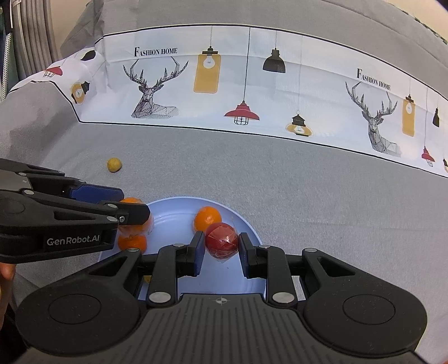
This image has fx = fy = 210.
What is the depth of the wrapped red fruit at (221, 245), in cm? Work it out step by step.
True size ≈ 2.8 cm
Opposite edges: (221, 221), (221, 260)
Size in pixels = 260 − 221 = 39 px
Depth = focal length × true size ÷ size in pixels = 210 × 2.8 ÷ 39 = 15.1 cm
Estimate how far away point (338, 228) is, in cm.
27.9
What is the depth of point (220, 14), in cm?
40.6
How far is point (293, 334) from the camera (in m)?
0.041
